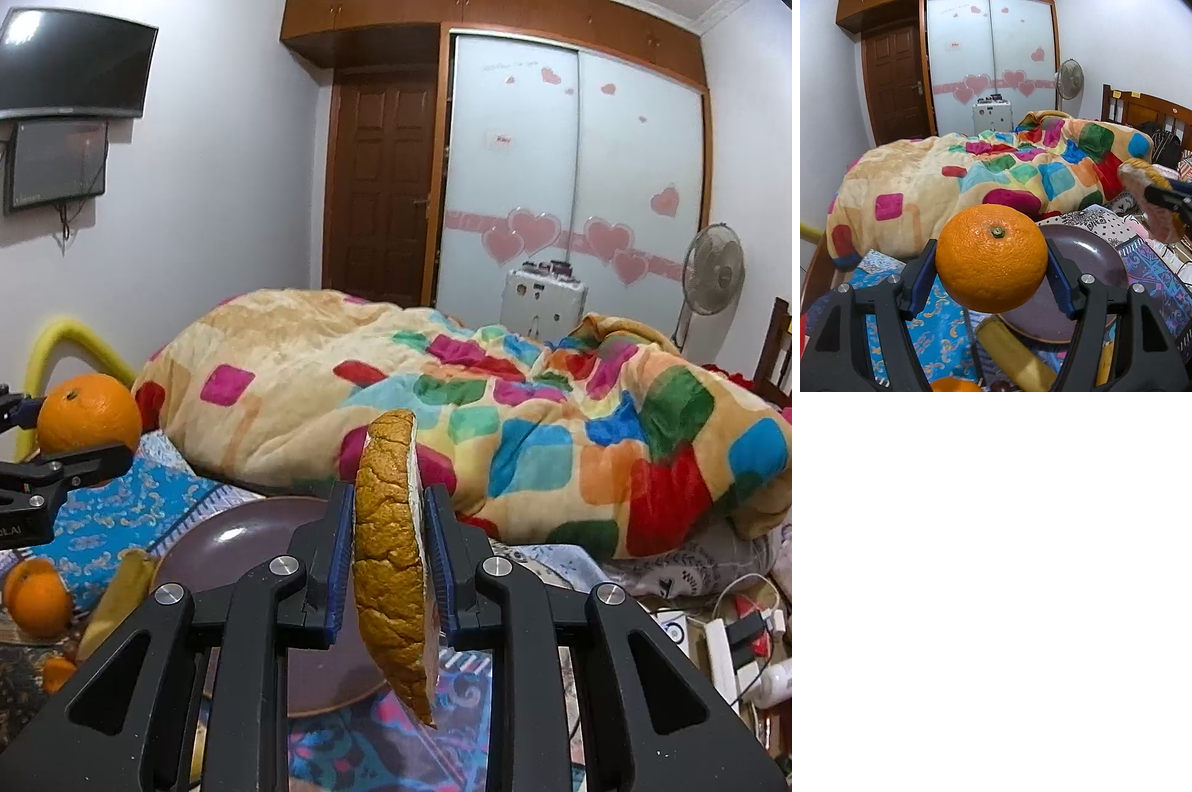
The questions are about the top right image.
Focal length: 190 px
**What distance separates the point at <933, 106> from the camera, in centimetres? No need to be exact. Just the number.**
169

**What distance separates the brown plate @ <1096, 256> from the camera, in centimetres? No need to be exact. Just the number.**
24

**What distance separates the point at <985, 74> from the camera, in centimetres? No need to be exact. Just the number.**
165

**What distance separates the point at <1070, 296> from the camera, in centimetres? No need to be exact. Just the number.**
6

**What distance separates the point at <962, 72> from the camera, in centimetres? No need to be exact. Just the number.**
159

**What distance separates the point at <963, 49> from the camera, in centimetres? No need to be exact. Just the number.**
145

